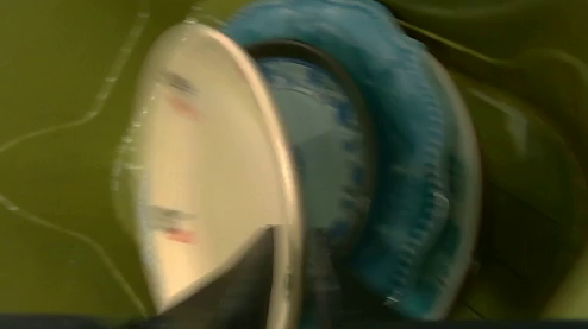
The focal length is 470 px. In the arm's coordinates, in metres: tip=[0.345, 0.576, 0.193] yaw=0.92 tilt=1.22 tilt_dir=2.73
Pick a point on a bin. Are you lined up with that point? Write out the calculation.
Bin: at (540, 24)
Where the gripper would land if lowered straight down: (388, 262)
Error right in the image ~ 0.076 m
Error up in the image ~ 0.069 m
Image right, in the arm's axes = (cos(yaw), sin(yaw)) = (cos(0.92), sin(0.92)) = (0.606, 0.796)
Image up, in the arm's axes = (-sin(yaw), cos(yaw)) = (-0.796, 0.606)
Move = error right * image right + error up * image up = 0.076 * (0.606, 0.796) + 0.069 * (-0.796, 0.606) = (-0.009, 0.102) m
Goal = tip + move = (0.345, 0.576) + (-0.009, 0.102) = (0.336, 0.678) m
Length of the move = sqrt((-0.009)**2 + 0.102**2) = 0.102 m
Lined up (within 0.02 m)? 0.102 >= 0.02, so no
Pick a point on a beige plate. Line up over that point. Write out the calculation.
Beige plate: at (217, 178)
Where the gripper would land if lowered straight down: (388, 262)
Error right in the image ~ -0.063 m
Error up in the image ~ 0.037 m
Image right, in the arm's axes = (cos(yaw), sin(yaw)) = (cos(0.92), sin(0.92)) = (0.606, 0.796)
Image up, in the arm's axes = (-sin(yaw), cos(yaw)) = (-0.796, 0.606)
Move = error right * image right + error up * image up = -0.063 * (0.606, 0.796) + 0.037 * (-0.796, 0.606) = (-0.068, -0.028) m
Goal = tip + move = (0.345, 0.576) + (-0.068, -0.028) = (0.277, 0.548) m
Length of the move = sqrt((-0.068)**2 + (-0.028)**2) = 0.074 m
Lined up before the move (within 0.02 m)? 0.074 >= 0.02, so no
